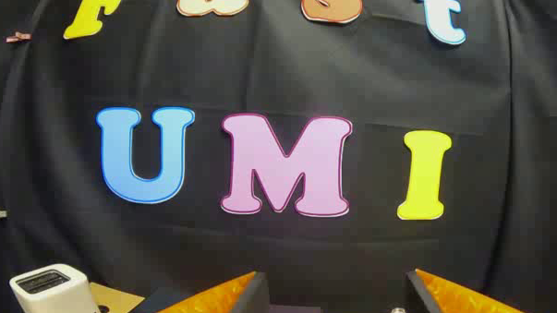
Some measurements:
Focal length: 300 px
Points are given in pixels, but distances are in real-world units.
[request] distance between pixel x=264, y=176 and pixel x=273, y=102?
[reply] 9.4 inches
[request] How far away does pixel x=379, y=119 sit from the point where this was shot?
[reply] 32.6 inches
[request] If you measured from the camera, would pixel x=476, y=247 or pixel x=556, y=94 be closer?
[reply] pixel x=556, y=94
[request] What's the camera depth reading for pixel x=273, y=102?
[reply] 32.9 inches
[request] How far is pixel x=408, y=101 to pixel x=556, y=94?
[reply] 20.2 inches
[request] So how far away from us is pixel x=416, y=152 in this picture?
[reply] 32.4 inches
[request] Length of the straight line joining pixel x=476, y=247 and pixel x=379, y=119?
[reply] 23.7 inches
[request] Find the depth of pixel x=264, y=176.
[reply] 32.6 inches
